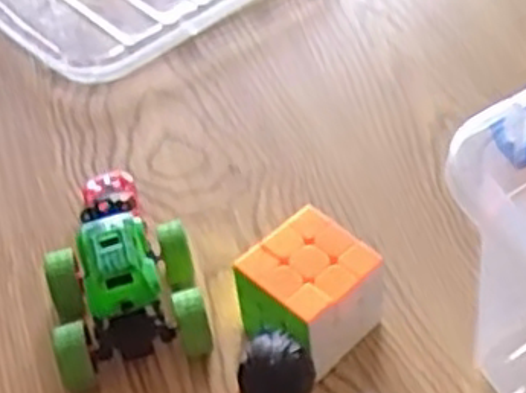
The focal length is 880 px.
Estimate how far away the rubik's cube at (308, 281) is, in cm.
47.1
